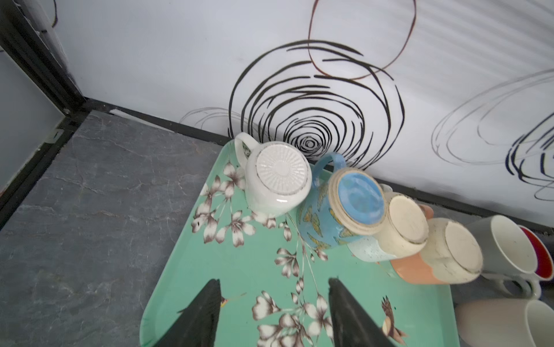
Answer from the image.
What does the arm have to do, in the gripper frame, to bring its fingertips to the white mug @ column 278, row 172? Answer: 0.004 metres to the right / 0.024 metres down / 0.166 metres forward
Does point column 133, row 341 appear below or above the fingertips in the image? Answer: below
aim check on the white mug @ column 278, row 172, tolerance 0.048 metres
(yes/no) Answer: yes
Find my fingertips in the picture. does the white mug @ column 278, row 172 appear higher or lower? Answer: higher
